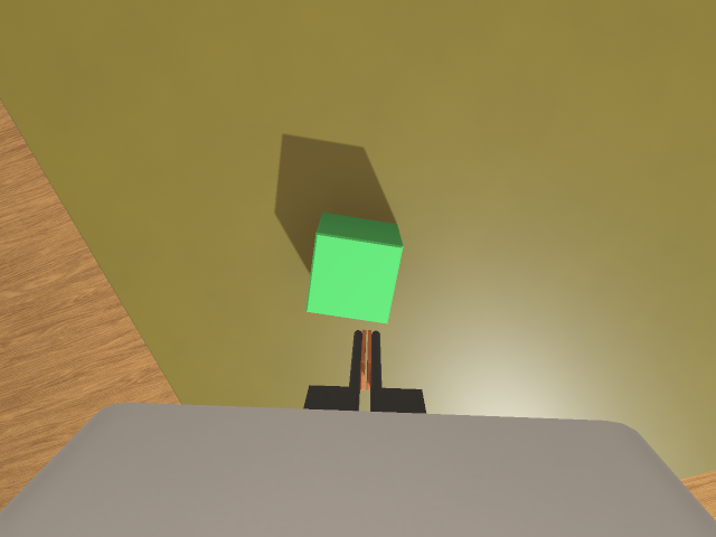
From where the picture was taken, the cube located at column 354, row 267 is about 268 mm away.
Of the spot at pixel column 229, row 239 and the spot at pixel column 47, row 397, the camera is farther from the spot at pixel column 47, row 397.
In camera coordinates, the spot at pixel column 505, row 317 has a depth of 334 mm.
The distance between the camera and the spot at pixel column 539, row 241 comes out to 314 mm.
The estimated depth of the spot at pixel column 658, row 11 from the camera is 265 mm.
As the crow flies, the cube located at column 354, row 267 to the spot at pixel column 505, row 317 is 133 mm.
The picture puts the spot at pixel column 153, row 115 at a depth of 288 mm.
